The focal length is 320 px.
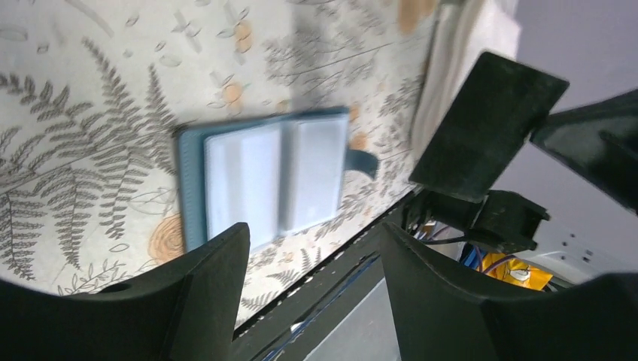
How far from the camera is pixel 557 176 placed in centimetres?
67.3

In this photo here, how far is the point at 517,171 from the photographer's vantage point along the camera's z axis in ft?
2.380

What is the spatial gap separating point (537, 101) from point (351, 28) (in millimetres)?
151

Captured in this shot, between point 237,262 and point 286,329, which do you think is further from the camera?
point 286,329

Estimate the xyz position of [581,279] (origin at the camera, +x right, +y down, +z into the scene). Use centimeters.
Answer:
(33.9, 12.4, 41.5)

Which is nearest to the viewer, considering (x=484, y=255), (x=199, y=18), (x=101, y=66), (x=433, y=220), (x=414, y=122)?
(x=101, y=66)

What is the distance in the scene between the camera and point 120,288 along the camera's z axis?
0.071 m

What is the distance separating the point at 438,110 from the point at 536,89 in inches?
8.14

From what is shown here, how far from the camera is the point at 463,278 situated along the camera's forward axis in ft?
0.261

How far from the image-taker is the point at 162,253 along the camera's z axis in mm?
200

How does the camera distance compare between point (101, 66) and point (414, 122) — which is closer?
point (101, 66)

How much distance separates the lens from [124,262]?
18.3cm

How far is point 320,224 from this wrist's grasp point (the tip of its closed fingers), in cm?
17.6

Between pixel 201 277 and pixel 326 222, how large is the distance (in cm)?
24.6

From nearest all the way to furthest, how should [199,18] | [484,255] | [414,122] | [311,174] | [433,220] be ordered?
[199,18], [311,174], [414,122], [433,220], [484,255]

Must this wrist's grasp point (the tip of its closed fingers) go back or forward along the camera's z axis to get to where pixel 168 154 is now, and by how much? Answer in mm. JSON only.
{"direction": "forward", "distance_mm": 33}

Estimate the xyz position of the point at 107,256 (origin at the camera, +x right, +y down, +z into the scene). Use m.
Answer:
(-0.117, 0.040, 0.176)

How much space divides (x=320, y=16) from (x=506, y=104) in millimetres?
140

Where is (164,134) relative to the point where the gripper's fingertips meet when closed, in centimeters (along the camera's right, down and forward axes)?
(-8.3, -4.6, 2.7)

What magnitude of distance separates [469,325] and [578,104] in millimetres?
727

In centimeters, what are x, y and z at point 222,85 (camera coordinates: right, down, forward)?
(-5.9, -5.9, 19.2)

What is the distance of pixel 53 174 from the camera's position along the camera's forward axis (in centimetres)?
14.5

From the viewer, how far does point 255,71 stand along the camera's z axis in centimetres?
20.7

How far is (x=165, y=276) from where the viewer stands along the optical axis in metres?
0.082

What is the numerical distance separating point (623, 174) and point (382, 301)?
0.406 meters

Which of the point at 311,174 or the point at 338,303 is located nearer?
the point at 311,174

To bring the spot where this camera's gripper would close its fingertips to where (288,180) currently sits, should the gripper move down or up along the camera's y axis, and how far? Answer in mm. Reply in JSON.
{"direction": "up", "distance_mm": 21}
